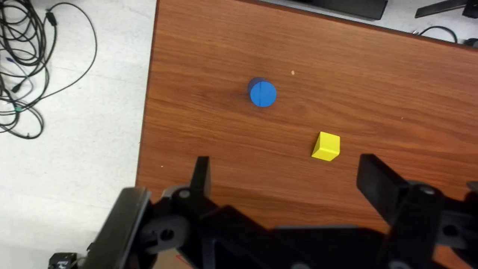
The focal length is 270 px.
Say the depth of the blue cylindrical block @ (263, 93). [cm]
The blue cylindrical block @ (263, 93) sits about 31.6 centimeters away.
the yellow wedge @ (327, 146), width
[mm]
35 millimeters or so.
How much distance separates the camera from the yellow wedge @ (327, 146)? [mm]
About 387 millimeters from the camera.
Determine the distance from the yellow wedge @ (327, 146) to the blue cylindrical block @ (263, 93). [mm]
Around 136 millimeters, point to point.
